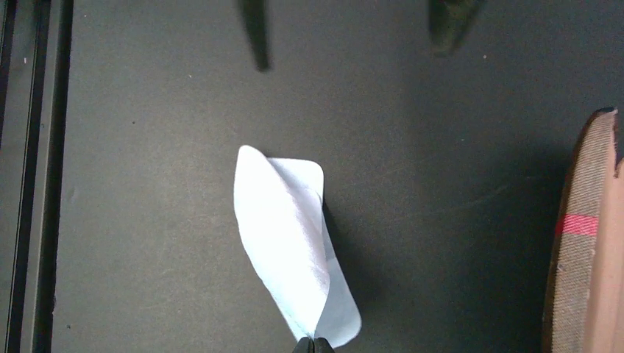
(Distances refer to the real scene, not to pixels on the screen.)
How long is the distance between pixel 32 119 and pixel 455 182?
1.010 feet

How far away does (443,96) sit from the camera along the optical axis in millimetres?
218

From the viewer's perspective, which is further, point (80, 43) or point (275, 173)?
point (80, 43)

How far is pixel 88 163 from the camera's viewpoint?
0.744ft

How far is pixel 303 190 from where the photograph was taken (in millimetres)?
208

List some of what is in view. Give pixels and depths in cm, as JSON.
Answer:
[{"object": "light-blue cloth", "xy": [291, 243], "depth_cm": 14.6}]

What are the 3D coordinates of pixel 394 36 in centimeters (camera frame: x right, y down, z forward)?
(6.2, -10.2, 22.9)

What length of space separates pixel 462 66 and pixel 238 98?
159 mm

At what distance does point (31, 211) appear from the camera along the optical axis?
0.732 ft

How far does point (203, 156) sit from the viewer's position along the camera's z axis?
0.728ft

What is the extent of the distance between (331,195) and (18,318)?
0.222 meters

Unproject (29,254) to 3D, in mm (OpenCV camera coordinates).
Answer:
(-192, 53, 217)

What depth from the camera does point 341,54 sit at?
0.753 feet

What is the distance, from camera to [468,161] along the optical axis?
0.683ft

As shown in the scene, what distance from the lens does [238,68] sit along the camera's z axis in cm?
23.3

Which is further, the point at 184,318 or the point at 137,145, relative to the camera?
the point at 137,145

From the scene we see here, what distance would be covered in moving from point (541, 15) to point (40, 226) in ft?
1.261
